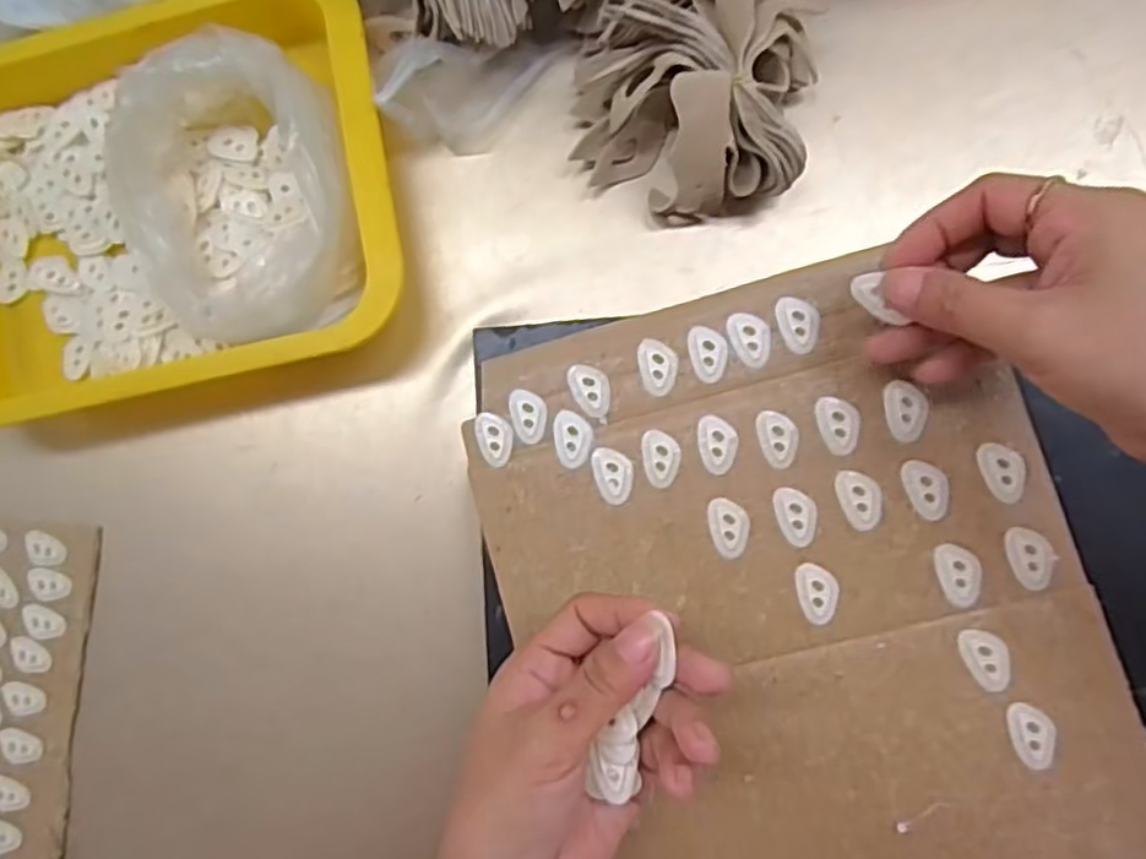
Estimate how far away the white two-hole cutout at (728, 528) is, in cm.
32.6
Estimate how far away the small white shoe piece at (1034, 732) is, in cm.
30.1
